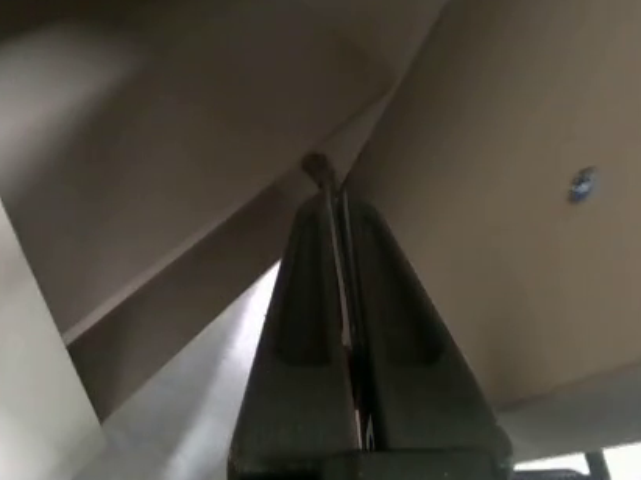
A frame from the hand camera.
| measured depth of the point at (200, 365) | 67 cm. |
| measured depth of the point at (200, 435) | 64 cm. |
| additional distance the point at (217, 365) beyond the point at (111, 463) | 9 cm. |
